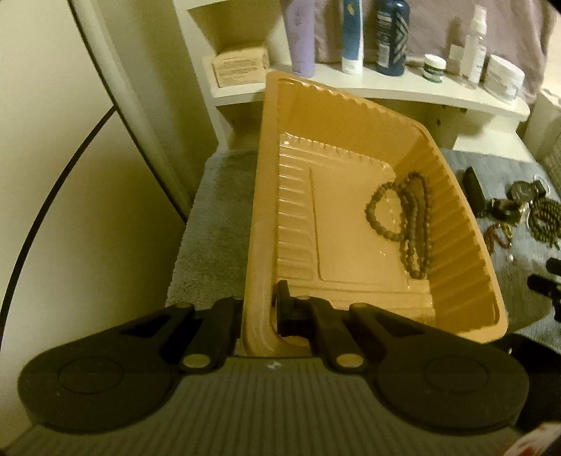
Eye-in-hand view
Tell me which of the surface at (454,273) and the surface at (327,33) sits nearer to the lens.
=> I'd say the surface at (454,273).
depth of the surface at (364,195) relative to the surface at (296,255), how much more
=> The surface at (364,195) is farther by 5.7 centimeters.
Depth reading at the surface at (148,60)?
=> 32.0 centimeters or so.
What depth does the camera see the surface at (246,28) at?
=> Roughly 28.4 centimeters from the viewpoint.
